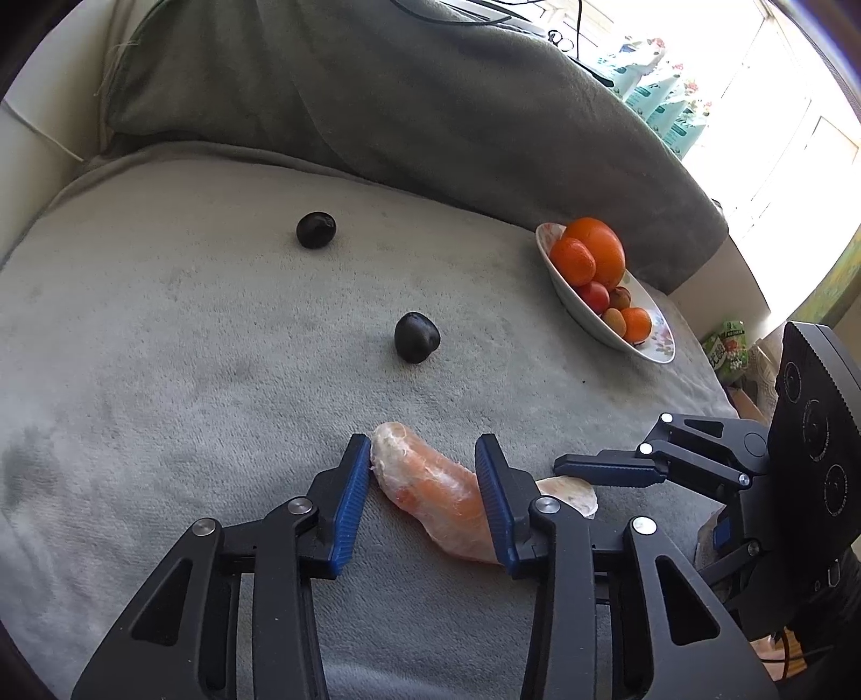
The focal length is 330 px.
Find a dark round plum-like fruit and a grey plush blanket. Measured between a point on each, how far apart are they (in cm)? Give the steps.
Dark round plum-like fruit: at (416, 337), depth: about 15.7 cm
Grey plush blanket: at (162, 350), depth: about 11.3 cm
Offset across the image: about 11.3 cm
Depth offset = 15.7 - 11.3 = 4.4 cm
Straight-line distance = sqrt(offset across the image^2 + depth offset^2) = sqrt(11.3^2 + 4.4^2) = 12.1 cm
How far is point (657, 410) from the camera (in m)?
0.237
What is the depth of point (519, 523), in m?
0.073
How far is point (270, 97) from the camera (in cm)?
18.7
